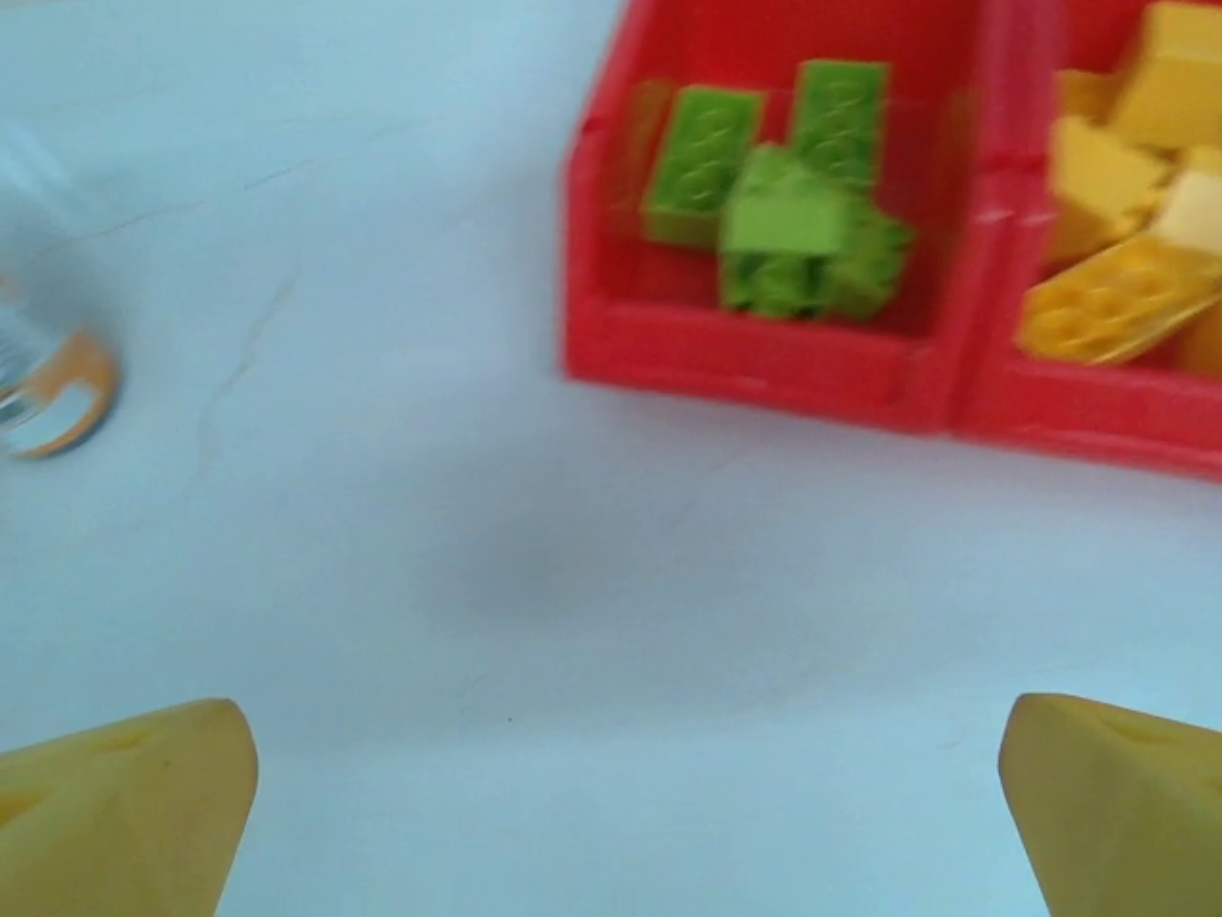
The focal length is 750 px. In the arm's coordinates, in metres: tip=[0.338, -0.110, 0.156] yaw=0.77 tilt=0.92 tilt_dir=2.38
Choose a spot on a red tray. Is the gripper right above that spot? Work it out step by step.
Red tray: pixel (646, 325)
Spot straight below the gripper: (654, 791)
Gap right in the picture ≈ 0.004 m
Gap up in the picture ≈ 0.129 m
Picture right, in the arm's axes = (cos(yaw), sin(yaw)) = (cos(0.77), sin(0.77)) = (0.718, 0.696)
Picture up, in the arm's axes = (-sin(yaw), cos(yaw)) = (-0.696, 0.718)
Move = gap right · picture right + gap up · picture up = 0.004 · (0.718, 0.696) + 0.129 · (-0.696, 0.718) = (-0.087, 0.095) m
Goal = tip + move = (0.338, -0.110) + (-0.087, 0.095) = (0.251, -0.015) m
Length of the move = √((-0.087)² + 0.095²) = 0.129 m
Lined up (within 0.02 m)? 0.129 ≥ 0.02, so no
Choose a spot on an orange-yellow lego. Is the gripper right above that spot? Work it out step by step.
Orange-yellow lego: pixel (1104, 310)
Spot straight below the gripper: (654, 791)
Gap right in the picture ≈ 0.149 m
Gap up in the picture ≈ 0.135 m
Picture right, in the arm's axes = (cos(yaw), sin(yaw)) = (cos(0.77), sin(0.77)) = (0.718, 0.696)
Picture up, in the arm's axes = (-sin(yaw), cos(yaw)) = (-0.696, 0.718)
Move = gap right · picture right + gap up · picture up = 0.149 · (0.718, 0.696) + 0.135 · (-0.696, 0.718) = (0.013, 0.201) m
Goal = tip + move = (0.338, -0.110) + (0.013, 0.201) = (0.351, 0.091) m
Length of the move = √(0.013² + 0.201²) = 0.201 m
Lined up (within 0.02 m)? 0.201 ≥ 0.02, so no
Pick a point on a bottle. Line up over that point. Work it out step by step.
Bottle: pixel (58, 373)
Spot straight below the gripper: (654, 791)
Gap right in the picture ≈ -0.211 m
Gap up in the picture ≈ 0.141 m
Picture right, in the arm's axes = (cos(yaw), sin(yaw)) = (cos(0.77), sin(0.77)) = (0.718, 0.696)
Picture up, in the arm's axes = (-sin(yaw), cos(yaw)) = (-0.696, 0.718)
Move = gap right · picture right + gap up · picture up = -0.211 · (0.718, 0.696) + 0.141 · (-0.696, 0.718) = (-0.250, -0.046) m
Goal = tip + move = (0.338, -0.110) + (-0.250, -0.046) = (0.088, -0.156) m
Length of the move = √((-0.250)² + (-0.046)²) = 0.254 m
Lined up before moving (within 0.02 m)? 0.254 ≥ 0.02, so no
